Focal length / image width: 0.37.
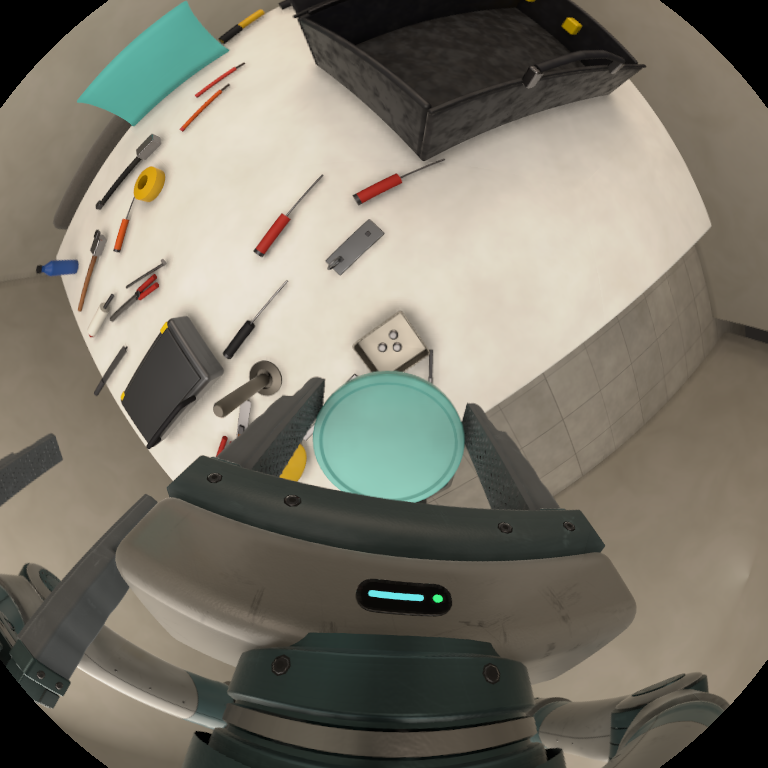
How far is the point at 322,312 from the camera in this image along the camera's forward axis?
0.680m

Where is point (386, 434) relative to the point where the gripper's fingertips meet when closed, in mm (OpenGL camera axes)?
(-6, -17, 21)

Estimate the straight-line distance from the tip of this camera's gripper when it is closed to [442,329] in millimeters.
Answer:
513

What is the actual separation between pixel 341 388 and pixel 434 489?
0.100 meters

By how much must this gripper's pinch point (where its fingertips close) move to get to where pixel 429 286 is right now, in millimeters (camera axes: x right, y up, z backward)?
(102, 250, -442)

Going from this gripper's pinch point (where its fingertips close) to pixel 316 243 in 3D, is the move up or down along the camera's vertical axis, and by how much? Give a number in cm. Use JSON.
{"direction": "up", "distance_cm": 36.1}

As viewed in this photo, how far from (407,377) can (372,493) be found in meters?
0.094

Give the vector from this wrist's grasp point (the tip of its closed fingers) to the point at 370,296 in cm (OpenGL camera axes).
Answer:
(-4.0, 22.7, -45.6)

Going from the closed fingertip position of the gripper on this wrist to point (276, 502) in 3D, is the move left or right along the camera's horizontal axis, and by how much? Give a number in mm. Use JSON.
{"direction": "left", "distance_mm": 35}

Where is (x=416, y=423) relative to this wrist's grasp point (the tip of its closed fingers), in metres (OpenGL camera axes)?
(0.014, -0.010, 0.025)

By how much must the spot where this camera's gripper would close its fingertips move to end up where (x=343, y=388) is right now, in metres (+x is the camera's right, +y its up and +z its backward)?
(-0.033, 0.013, 0.032)

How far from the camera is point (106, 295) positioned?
67.1cm

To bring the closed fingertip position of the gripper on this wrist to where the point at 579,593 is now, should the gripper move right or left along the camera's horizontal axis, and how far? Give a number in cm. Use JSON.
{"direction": "right", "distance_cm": 3.9}

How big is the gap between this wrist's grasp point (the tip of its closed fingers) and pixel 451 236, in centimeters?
56.9

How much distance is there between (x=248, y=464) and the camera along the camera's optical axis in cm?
9.4

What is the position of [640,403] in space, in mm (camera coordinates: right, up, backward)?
(1825, -139, -1443)

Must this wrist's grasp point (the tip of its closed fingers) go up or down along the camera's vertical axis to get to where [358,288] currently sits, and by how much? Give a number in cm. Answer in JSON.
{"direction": "up", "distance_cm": 24.6}

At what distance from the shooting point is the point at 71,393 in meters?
1.155

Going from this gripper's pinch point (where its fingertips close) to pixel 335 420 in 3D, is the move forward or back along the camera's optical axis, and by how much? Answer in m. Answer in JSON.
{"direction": "back", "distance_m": 0.023}

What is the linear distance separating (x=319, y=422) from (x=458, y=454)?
96mm
